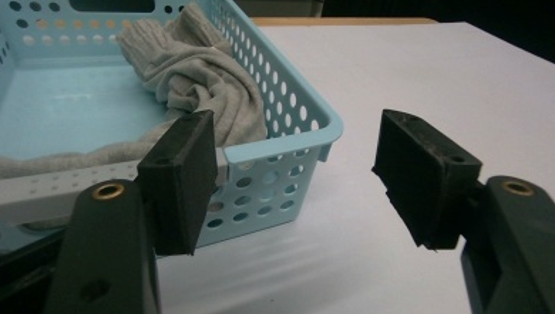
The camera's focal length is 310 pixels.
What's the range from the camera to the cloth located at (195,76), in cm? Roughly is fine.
20 centimetres.
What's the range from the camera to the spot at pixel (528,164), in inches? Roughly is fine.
12 inches.
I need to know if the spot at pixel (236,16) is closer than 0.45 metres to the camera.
Yes.
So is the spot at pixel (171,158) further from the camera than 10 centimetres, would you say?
No.
